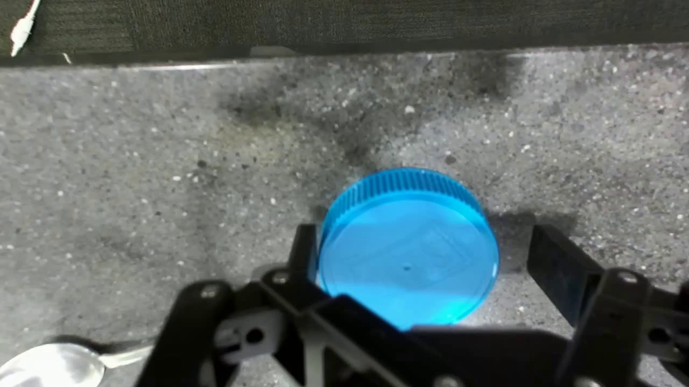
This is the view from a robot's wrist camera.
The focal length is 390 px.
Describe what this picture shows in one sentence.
A black gripper is positioned around a round, ridged blue lid on a speckled gray surface, with a silver spoon at the lower left and a dark strip along the top.
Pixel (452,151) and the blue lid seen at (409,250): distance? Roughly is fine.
42mm
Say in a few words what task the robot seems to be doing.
Grasping a round blue lid
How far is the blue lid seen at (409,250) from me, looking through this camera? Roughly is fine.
146mm
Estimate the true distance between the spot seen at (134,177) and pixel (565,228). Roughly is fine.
181mm
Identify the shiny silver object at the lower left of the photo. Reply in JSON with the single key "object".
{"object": "spoon"}
